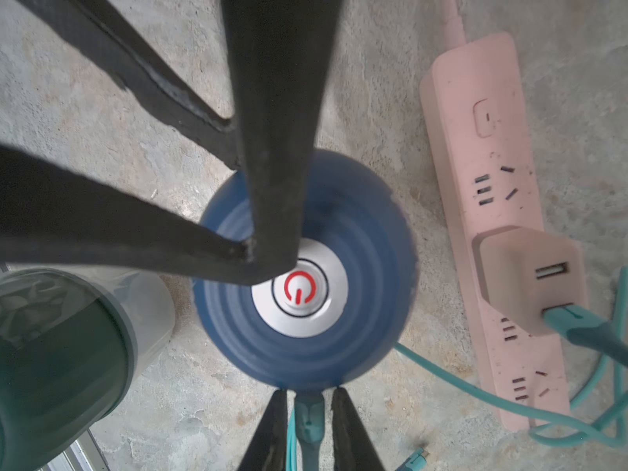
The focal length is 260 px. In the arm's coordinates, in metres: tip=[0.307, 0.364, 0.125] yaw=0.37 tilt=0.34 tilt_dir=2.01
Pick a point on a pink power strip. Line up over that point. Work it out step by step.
Pink power strip: pixel (470, 89)
Spot straight below the gripper: (310, 400)
Offset right in the picture: about 0.088 m
Offset up in the picture: about 0.129 m
Picture right, in the arm's axes = (cos(yaw), sin(yaw)) = (cos(0.37), sin(0.37)) = (0.932, 0.362)
Picture up, in the arm's axes = (-sin(yaw), cos(yaw)) = (-0.362, 0.932)
Move = offset right * picture right + offset up * picture up = 0.088 * (0.932, 0.362) + 0.129 * (-0.362, 0.932) = (0.035, 0.152) m
Target = tip + move = (0.307, 0.364) + (0.035, 0.152) = (0.342, 0.516) m
Length of the move = sqrt(0.035^2 + 0.152^2) = 0.156 m
Already lined up (within 0.02 m)? 0.156 >= 0.02, so no
